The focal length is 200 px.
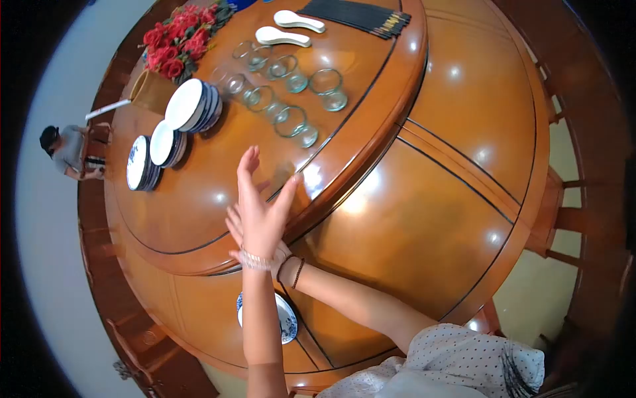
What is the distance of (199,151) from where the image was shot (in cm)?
39.6

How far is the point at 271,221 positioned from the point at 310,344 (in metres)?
0.361

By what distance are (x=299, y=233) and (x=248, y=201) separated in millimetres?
185

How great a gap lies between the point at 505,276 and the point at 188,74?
102.3cm

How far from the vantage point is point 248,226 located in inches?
8.54

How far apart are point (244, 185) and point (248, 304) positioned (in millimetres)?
153

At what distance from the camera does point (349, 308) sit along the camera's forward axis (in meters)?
0.277

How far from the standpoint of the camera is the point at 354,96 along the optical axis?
31.7 cm

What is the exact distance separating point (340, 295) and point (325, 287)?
2.5 centimetres

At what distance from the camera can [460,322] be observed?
0.333 meters

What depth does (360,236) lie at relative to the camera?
38.2 centimetres

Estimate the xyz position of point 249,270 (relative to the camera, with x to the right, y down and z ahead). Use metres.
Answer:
(-0.095, 0.079, 0.219)

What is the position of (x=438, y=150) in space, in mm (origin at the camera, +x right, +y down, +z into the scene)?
(212, -103, 343)

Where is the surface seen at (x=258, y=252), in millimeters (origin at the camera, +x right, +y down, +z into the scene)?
(-80, 56, 216)

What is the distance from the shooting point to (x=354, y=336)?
0.362 meters

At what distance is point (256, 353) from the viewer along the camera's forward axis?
0.751ft

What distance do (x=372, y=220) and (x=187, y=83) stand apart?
1.570 feet

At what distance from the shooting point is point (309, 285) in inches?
11.71
